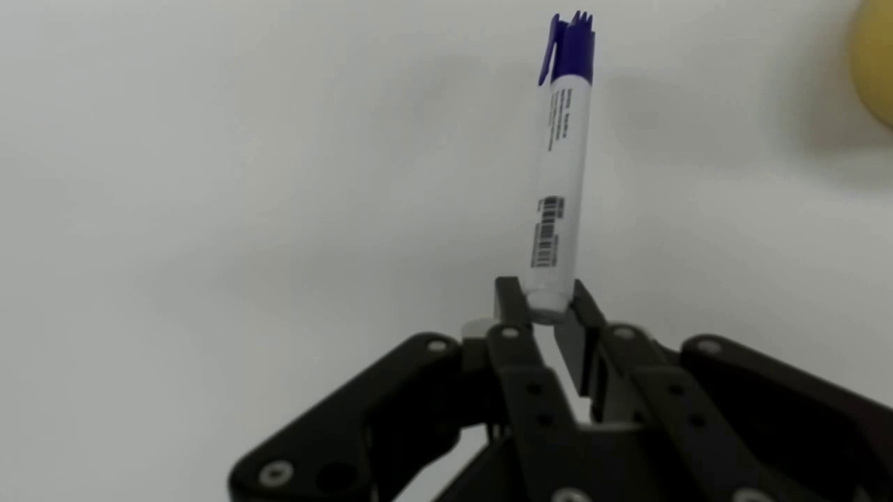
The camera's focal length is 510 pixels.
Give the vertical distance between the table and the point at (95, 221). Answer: 0.0 cm
